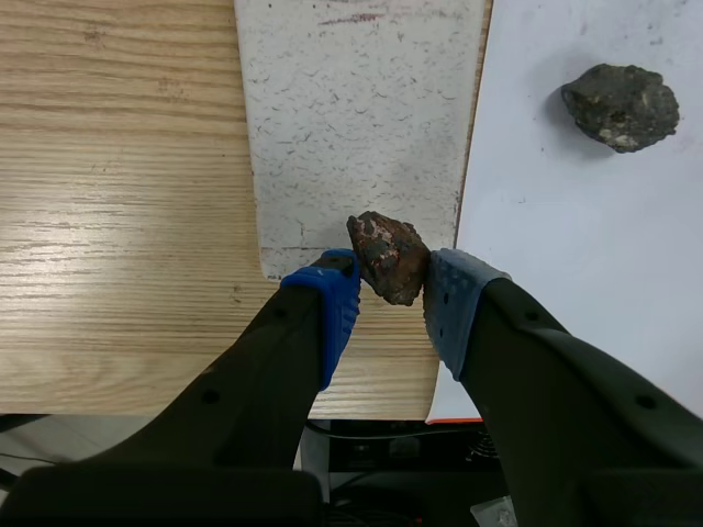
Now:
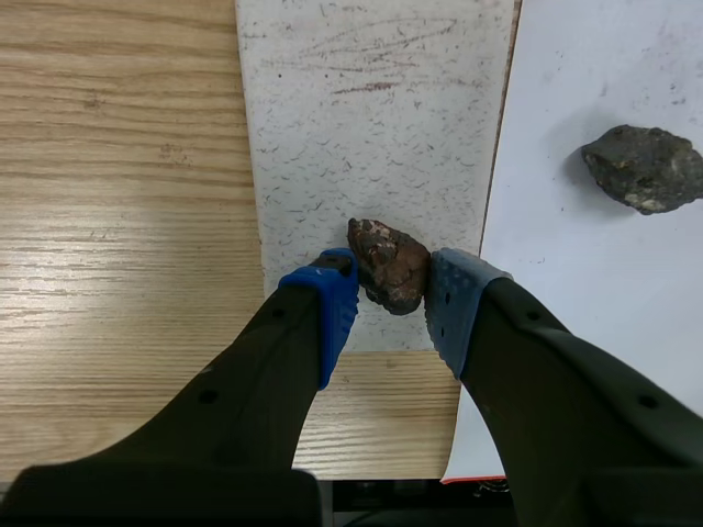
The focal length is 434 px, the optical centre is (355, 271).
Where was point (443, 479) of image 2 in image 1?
[427, 420]
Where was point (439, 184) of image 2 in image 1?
[422, 118]
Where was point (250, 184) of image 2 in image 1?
[244, 118]
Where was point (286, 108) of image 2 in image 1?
[276, 38]
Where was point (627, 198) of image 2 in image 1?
[601, 133]
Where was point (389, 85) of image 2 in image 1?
[373, 16]
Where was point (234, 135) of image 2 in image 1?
[228, 69]
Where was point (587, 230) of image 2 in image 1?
[566, 171]
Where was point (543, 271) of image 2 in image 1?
[524, 212]
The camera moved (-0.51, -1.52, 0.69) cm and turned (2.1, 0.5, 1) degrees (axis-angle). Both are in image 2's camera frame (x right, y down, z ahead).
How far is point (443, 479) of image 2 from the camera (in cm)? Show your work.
Same point in image 1: (427, 420)
Lens distortion: small
Corrected for the turn = (427, 420) rotated by (-2.1, -0.5, -1) degrees = (427, 437)
Shift in y = 437 − 479 = -42 px
Pixels from centre = 437 − 271 = 166 px
Depth = (focal length × move down − pixels from centre × move ahead) / shift = (434 × (-1.52) − 166 × 0.69) / (-42) = (-659.68 − 114.54) / (-42) = -774.22 / (-42) = 18.4 cm
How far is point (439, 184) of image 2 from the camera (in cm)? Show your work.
Same point in image 1: (422, 118)
Lens distortion: small
Corrected for the turn = (422, 118) rotated by (-2.1, -0.5, -1) degrees = (415, 135)
Shift in y = 135 − 184 = -49 px
Pixels from centre = 135 − 271 = -136 px
Depth = (focal length × move down − pixels from centre × move ahead) / shift = (434 × (-1.52) − (-136) × 0.69) / (-49) = (-659.68 − (-93.84)) / (-49) = -565.84 / (-49) = 11.5 cm
